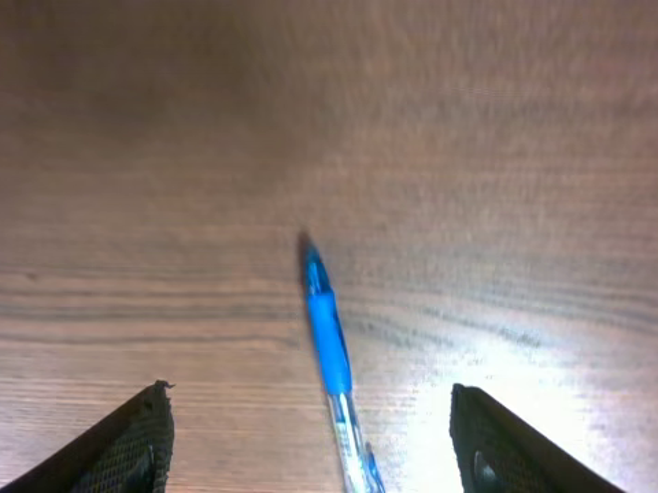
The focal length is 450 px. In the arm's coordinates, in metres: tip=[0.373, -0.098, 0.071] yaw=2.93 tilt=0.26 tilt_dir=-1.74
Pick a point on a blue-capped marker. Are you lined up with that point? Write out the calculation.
Blue-capped marker: at (339, 396)
Spot straight below the gripper: (318, 303)
Gap right in the image: about 0.009 m
Gap up in the image: about -0.039 m
Image right, in the arm's axes = (cos(yaw), sin(yaw)) = (cos(2.93), sin(2.93)) = (-0.978, 0.210)
Image up, in the arm's axes = (-sin(yaw), cos(yaw)) = (-0.210, -0.978)
Move = gap right * image right + gap up * image up = 0.009 * (-0.978, 0.210) + (-0.039) * (-0.210, -0.978) = (-0.001, 0.040) m
Target = tip + move = (0.373, -0.098) + (-0.001, 0.040) = (0.372, -0.058) m
Distance to move = sqrt((-0.001)^2 + 0.040^2) = 0.040 m
Lined up (within 0.02 m)? 0.040 >= 0.02, so no
